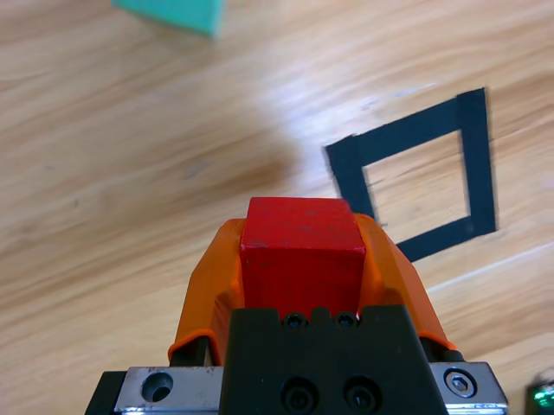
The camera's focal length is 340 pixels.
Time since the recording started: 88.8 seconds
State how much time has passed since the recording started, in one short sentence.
88.8 seconds have passed since the recording started.

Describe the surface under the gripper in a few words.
Light wood-grain surface

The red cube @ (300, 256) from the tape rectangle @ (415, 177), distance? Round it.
approx. 14 centimeters

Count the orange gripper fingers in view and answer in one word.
Two

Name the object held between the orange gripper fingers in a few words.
A red cube

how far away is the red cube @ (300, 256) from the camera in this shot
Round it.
approx. 11 centimeters

